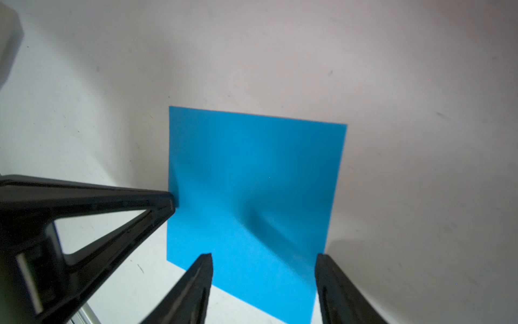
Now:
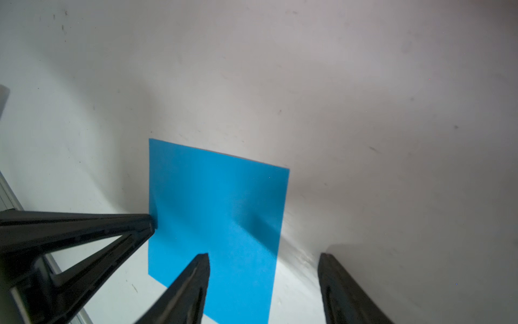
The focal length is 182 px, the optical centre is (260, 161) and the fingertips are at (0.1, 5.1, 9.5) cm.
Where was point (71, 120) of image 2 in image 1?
[67, 83]
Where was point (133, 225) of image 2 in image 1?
[153, 201]
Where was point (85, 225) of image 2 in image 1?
[102, 193]
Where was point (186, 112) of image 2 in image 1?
[215, 74]
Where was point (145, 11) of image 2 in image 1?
out of view
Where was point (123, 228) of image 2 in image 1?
[143, 202]
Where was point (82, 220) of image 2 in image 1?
[98, 189]
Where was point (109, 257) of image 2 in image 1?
[127, 235]
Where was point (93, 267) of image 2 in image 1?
[109, 246]
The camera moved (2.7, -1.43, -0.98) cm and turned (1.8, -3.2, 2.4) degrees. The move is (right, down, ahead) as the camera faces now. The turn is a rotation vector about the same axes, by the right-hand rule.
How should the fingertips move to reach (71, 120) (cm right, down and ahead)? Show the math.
Same point in image 1: (67, 83)
Lens distortion: small, but non-square pixels can throw off triangulation
Depth by eye ≈ 19.3 cm
Right of the camera ≈ -20.2 cm
Down from the camera ≈ -4.1 cm
From the fingertips = (right, down, depth) - fingertips = (-20.2, -4.1, 19.3) - (0.1, 5.1, 9.5) = (-20.3, -9.2, 9.8) cm
If I closed now, would that point be between the fingertips? no
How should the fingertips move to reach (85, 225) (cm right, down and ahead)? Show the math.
Same point in image 1: (102, 193)
Lens distortion: small
Corrected for the turn = (102, 193) rotated by (-1.8, 3.2, -2.4) degrees = (120, 204)
Shift in x = 120 - 85 = 35 px
Pixels from centre = 120 - 260 = -140 px
Depth = (focal length * move right - pixels from centre * move ahead) / shift = (182 * 2.7 - (-140) * (-0.98)) / 35 = (491.4 - 137.2) / 35 = 354.2 / 35 = 10.1 cm
Right of the camera ≈ -9.8 cm
Down from the camera ≈ 3.3 cm
From the fingertips = (right, down, depth) - fingertips = (-9.8, 3.3, 10.1) - (0.1, 5.1, 9.5) = (-9.9, -1.8, 0.6) cm
If I closed now, would that point be between the fingertips? no
